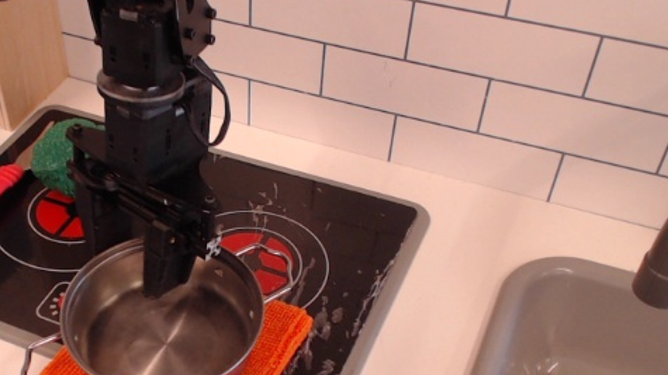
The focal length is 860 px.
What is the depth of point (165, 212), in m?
0.41
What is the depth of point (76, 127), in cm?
43.8
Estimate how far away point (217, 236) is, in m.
0.40
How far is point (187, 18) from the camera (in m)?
0.36
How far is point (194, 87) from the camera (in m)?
0.39
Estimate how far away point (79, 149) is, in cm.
43.8
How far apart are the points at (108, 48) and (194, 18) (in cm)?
3.9
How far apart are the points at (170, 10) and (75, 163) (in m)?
0.11
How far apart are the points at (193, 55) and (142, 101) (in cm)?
3.2
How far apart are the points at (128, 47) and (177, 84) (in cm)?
2.8
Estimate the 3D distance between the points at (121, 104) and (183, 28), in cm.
4.2
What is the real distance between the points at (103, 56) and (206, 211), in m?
0.08
